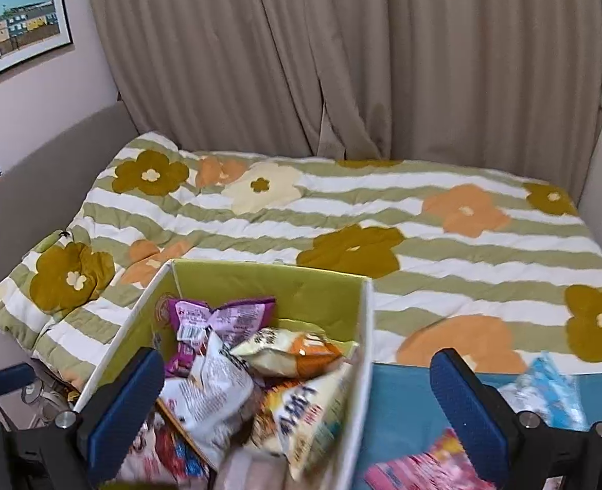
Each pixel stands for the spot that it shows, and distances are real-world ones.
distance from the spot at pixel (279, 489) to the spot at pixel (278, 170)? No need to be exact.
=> 1042 millimetres.
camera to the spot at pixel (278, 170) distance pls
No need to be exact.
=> 1143 millimetres.
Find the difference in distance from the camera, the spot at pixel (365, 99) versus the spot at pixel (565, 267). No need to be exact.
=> 487 millimetres.
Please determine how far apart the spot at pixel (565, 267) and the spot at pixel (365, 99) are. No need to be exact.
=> 911 millimetres.
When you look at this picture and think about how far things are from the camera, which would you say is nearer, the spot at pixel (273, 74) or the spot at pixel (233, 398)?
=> The spot at pixel (233, 398).
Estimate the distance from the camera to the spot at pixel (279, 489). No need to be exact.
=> 236 millimetres.
